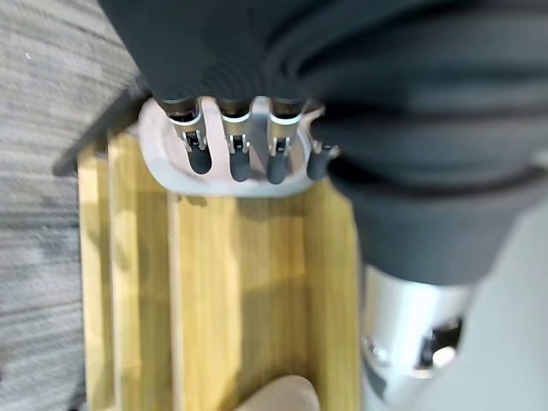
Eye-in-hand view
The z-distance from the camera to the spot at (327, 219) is 37.6 cm.
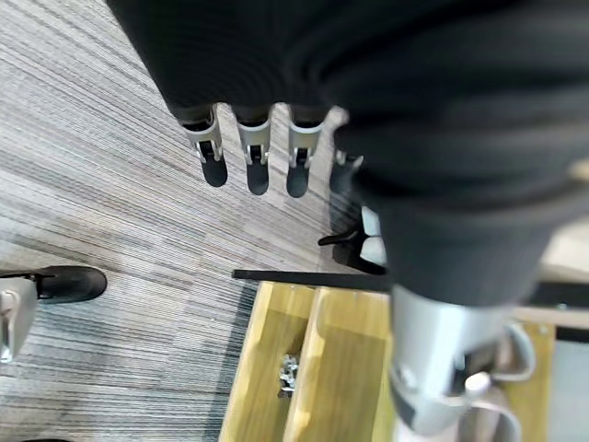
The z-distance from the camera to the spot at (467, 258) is 5.1 cm.
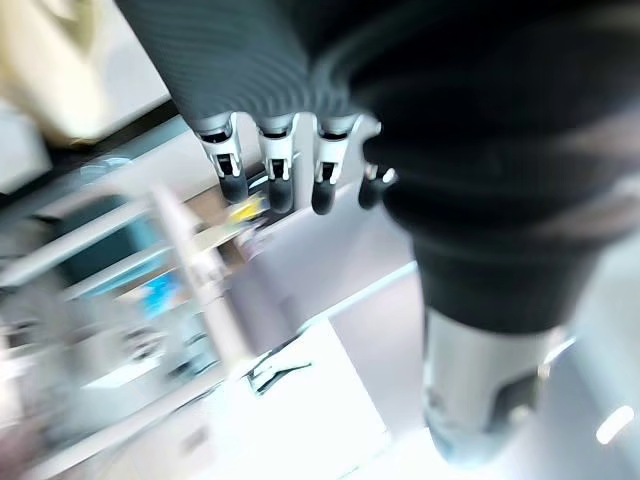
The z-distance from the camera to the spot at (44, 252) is 93.5 cm.
